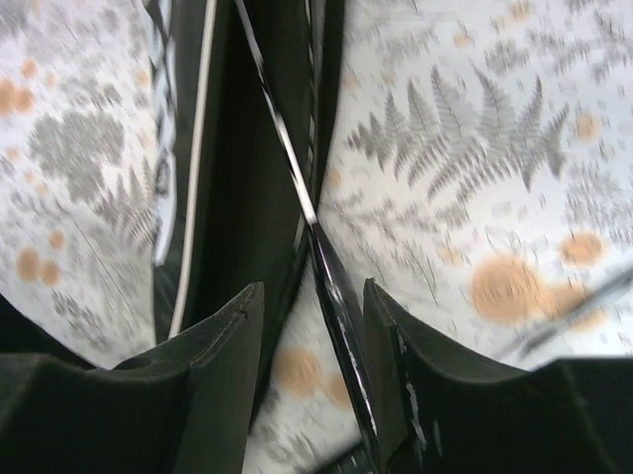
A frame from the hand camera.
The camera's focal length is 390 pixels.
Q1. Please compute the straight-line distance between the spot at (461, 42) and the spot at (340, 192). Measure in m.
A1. 0.143m

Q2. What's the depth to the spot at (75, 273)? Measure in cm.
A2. 42.1cm

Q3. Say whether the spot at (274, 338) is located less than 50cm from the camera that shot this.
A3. yes

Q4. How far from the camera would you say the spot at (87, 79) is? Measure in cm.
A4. 43.2cm

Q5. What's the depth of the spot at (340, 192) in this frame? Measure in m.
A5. 0.316m

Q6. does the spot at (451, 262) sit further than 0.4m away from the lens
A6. no

